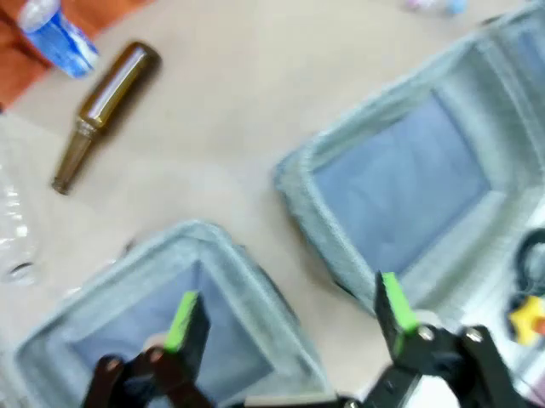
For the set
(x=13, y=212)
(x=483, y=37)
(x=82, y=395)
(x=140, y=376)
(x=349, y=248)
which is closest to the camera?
(x=140, y=376)

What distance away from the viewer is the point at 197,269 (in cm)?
32.0

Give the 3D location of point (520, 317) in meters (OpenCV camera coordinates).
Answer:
(0.488, 0.215, 0.441)

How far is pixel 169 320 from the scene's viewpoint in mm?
315

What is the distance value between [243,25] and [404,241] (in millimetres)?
340

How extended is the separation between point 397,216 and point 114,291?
335mm

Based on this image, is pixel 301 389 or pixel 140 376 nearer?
pixel 140 376

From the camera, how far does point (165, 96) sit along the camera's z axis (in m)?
0.341

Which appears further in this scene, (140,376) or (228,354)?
(228,354)

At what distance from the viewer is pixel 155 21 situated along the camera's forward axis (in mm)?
349

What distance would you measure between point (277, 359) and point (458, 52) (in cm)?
38.9

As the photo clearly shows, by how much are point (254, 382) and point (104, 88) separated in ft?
1.222

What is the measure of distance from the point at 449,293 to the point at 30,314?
51.7 centimetres

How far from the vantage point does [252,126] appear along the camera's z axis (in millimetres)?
344

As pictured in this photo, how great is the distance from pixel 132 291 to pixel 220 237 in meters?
0.142

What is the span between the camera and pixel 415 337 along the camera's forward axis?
0.296ft

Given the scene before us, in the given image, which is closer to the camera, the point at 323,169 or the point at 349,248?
the point at 349,248

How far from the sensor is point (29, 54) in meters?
0.317

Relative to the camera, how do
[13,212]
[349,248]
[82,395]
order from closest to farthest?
[349,248], [82,395], [13,212]

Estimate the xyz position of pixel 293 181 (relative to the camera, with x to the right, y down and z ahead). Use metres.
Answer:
(0.016, -0.023, 0.253)

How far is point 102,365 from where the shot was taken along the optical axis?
8.3 cm

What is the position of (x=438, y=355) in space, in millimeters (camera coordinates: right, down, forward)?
(54, 48, 83)

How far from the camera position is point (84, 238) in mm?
320
